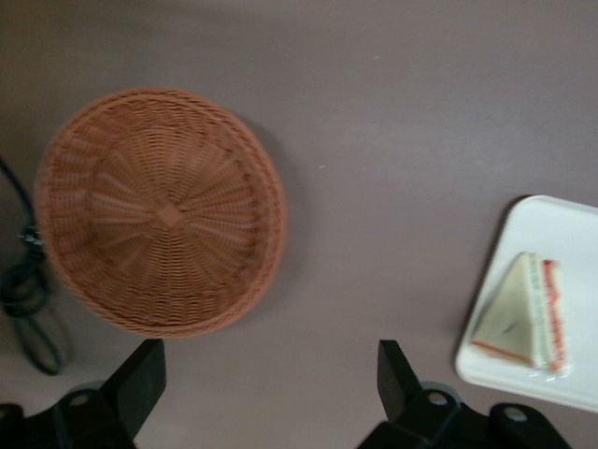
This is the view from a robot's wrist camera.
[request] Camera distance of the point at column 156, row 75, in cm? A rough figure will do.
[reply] About 43 cm from the camera.
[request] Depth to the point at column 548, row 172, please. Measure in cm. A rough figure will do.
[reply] Its depth is about 44 cm.
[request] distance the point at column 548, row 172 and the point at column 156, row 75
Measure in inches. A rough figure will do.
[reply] About 19 in.
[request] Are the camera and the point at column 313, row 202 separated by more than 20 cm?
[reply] yes
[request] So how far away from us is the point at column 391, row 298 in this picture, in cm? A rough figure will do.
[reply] Depth: 48 cm.
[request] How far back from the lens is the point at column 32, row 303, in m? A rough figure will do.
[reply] 0.48 m from the camera.
